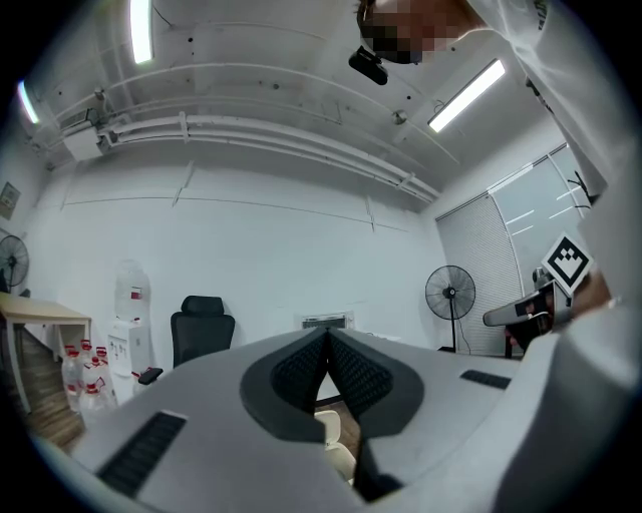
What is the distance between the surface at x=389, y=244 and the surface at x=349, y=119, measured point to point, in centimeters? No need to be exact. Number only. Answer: 206
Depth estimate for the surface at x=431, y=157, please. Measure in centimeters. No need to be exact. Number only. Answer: 233
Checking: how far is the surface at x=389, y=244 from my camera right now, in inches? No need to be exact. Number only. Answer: 81
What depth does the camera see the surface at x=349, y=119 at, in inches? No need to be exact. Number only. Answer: 74
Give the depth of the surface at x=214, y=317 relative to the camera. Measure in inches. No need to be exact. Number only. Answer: 40
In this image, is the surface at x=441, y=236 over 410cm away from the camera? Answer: No
